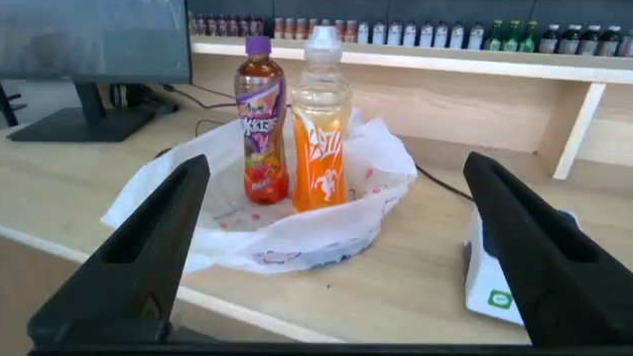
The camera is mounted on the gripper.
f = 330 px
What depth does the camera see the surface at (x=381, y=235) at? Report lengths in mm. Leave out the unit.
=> 411
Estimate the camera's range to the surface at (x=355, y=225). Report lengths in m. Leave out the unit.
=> 0.371
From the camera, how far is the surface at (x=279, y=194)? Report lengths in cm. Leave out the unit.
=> 46.3
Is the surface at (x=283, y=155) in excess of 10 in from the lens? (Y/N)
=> Y.
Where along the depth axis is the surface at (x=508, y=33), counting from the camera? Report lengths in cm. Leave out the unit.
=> 175.6
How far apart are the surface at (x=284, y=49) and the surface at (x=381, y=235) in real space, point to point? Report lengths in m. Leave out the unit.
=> 0.384
